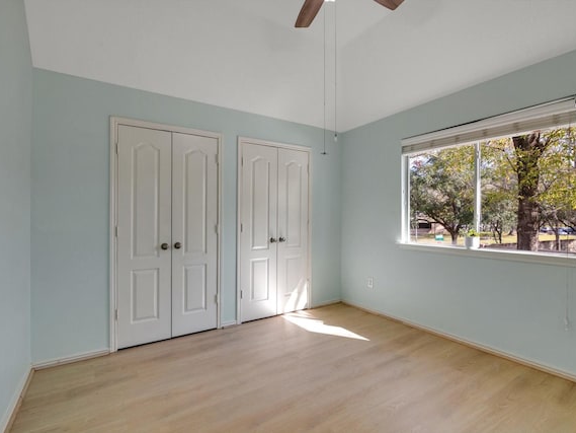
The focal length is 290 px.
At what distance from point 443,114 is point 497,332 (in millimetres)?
2254

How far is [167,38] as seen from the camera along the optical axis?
273 centimetres

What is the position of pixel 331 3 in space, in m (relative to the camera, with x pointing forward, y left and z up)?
(2.65, -0.40, 1.93)

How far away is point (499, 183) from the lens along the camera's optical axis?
110 inches

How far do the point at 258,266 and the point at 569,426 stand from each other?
296cm

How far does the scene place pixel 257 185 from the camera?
12.1ft

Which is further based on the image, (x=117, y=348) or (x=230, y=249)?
(x=230, y=249)

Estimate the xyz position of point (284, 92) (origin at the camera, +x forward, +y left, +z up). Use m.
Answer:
(3.56, 0.03, 1.50)

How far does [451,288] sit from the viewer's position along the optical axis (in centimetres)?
305

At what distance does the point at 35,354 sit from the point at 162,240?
134cm

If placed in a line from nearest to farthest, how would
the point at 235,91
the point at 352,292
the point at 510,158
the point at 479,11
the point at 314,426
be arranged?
1. the point at 314,426
2. the point at 479,11
3. the point at 510,158
4. the point at 235,91
5. the point at 352,292

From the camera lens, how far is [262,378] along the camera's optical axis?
2370 millimetres

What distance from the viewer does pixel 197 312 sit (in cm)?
331

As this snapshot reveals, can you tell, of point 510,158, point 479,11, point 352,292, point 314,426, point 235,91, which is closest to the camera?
point 314,426

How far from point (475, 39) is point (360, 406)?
309cm

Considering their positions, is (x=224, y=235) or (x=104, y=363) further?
(x=224, y=235)

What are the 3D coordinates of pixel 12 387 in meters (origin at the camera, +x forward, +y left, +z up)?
(2.01, 1.82, -1.13)

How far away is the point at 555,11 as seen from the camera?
208 centimetres

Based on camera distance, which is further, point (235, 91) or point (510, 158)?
point (235, 91)

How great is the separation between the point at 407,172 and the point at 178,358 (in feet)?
10.6

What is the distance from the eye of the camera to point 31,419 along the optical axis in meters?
1.95

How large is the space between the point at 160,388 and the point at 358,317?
2.40 meters

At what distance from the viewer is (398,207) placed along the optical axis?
361cm
